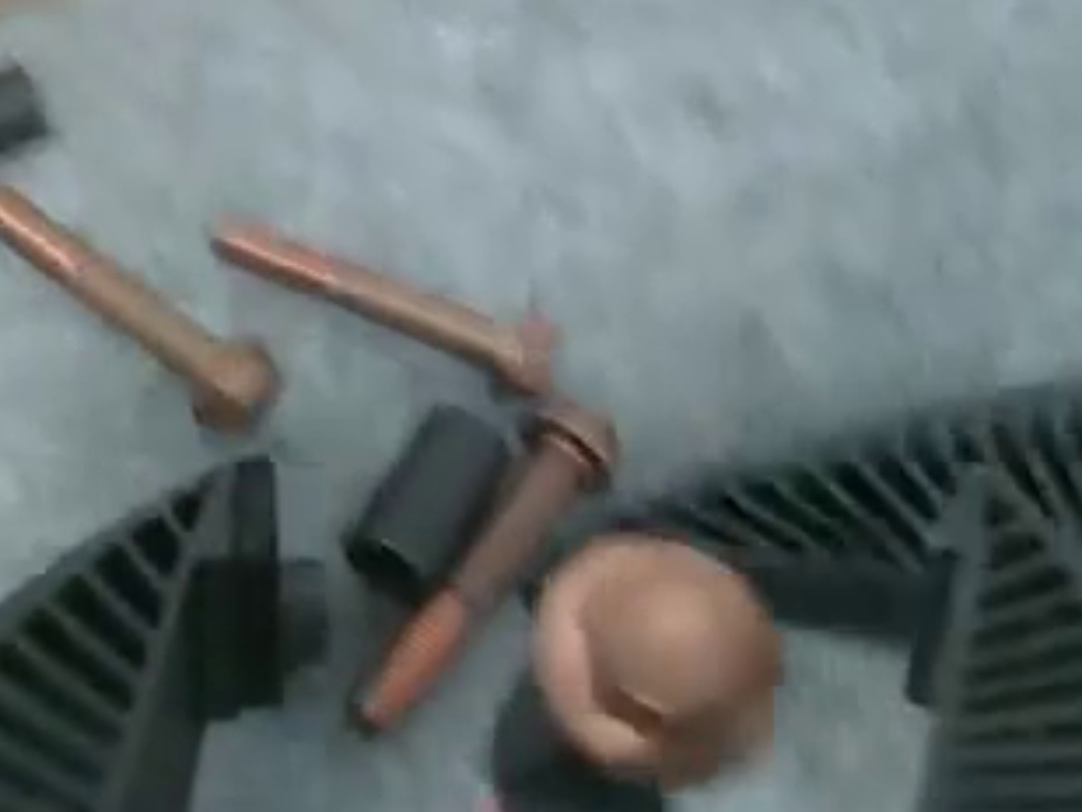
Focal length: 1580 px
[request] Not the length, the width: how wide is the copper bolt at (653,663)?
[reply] Approximately 2.1 cm.
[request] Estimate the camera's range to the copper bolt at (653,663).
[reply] Approximately 12.5 cm.
